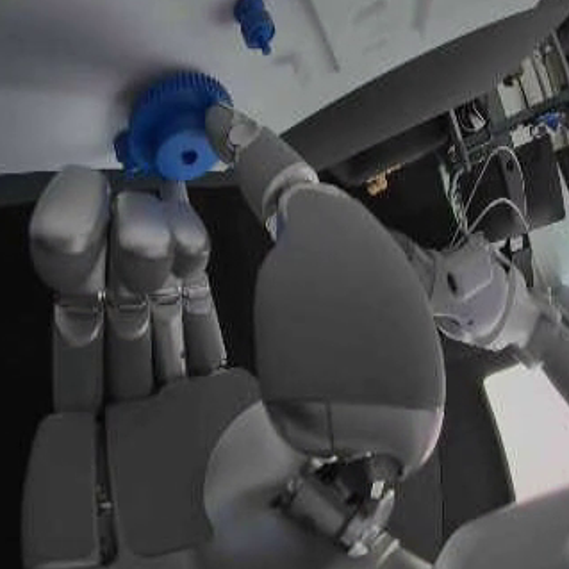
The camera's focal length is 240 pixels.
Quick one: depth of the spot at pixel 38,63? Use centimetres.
3.7

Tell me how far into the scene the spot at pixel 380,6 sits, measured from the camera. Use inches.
3.4

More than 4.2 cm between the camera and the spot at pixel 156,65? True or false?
true

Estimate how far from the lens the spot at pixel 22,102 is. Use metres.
0.044

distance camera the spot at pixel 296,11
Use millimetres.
82

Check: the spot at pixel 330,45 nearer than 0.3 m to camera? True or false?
true

